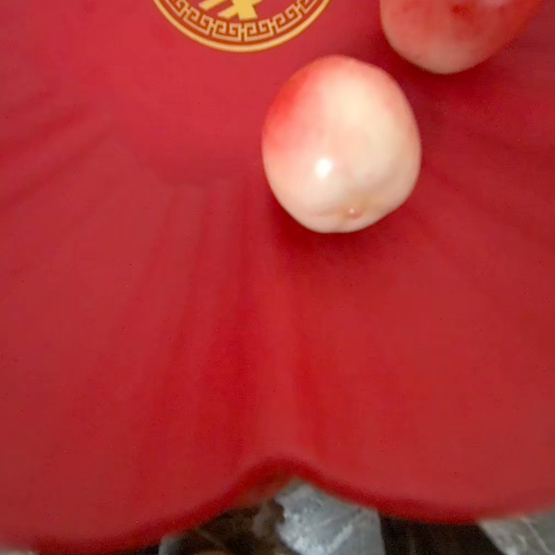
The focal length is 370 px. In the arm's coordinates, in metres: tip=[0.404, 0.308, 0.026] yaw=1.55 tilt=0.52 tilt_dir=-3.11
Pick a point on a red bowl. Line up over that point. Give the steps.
Red bowl: at (69, 342)
Spot straight below the gripper: (274, 429)
Offset right in the picture ≈ -0.038 m
Offset up in the picture ≈ 0.030 m
Picture right, in the arm's axes = (cos(yaw), sin(yaw)) = (cos(1.55), sin(1.55)) = (0.021, 1.000)
Picture up, in the arm's axes = (-sin(yaw), cos(yaw)) = (-1.000, 0.021)
Move = offset right · picture right + offset up · picture up = -0.038 · (0.021, 1.000) + 0.030 · (-1.000, 0.021) = (-0.031, -0.037) m
Goal = tip + move = (0.404, 0.308) + (-0.031, -0.037) = (0.373, 0.271) m
Length of the move = √((-0.031)² + (-0.037)²) = 0.048 m
Lined up already (within 0.02 m)? 0.048 ≥ 0.02, so no
